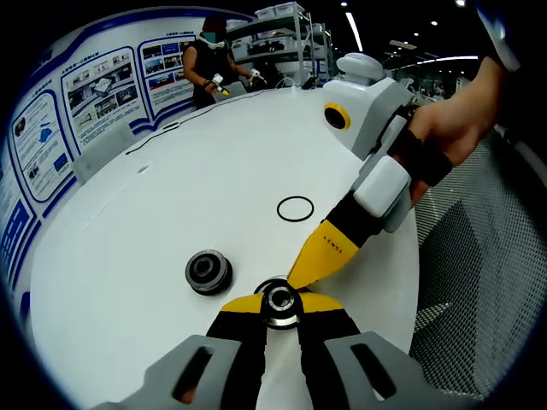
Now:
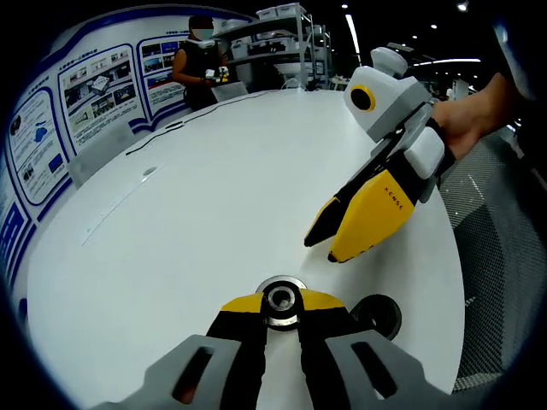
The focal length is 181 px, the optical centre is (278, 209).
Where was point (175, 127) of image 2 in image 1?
[171, 128]
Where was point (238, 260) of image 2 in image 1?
[190, 239]
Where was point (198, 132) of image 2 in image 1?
[189, 133]
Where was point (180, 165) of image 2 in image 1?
[167, 163]
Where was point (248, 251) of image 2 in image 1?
[198, 232]
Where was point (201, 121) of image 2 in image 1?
[197, 122]
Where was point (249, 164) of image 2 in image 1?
[221, 161]
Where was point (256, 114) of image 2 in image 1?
[244, 114]
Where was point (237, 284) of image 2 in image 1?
[184, 257]
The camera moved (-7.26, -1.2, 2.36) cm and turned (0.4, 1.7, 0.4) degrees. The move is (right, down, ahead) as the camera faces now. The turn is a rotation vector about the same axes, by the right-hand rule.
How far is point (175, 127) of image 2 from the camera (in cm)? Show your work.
In image 1: (171, 128)
Lens distortion: too large to triangulate
Depth ≈ 68.8 cm
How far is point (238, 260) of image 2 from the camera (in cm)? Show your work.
In image 1: (190, 239)
Lens distortion: too large to triangulate
Depth ≈ 16.9 cm
